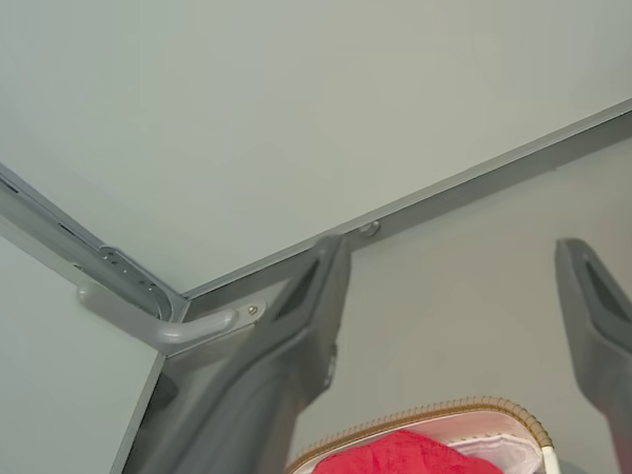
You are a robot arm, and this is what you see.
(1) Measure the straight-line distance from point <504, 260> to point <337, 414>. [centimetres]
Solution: 31.6 cm
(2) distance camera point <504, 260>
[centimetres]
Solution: 71.0 cm
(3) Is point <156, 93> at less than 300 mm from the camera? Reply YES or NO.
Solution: NO
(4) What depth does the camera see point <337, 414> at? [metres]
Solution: 0.733 m
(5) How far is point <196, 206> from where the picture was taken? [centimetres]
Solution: 90.7 cm
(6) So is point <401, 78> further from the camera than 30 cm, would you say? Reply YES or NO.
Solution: YES
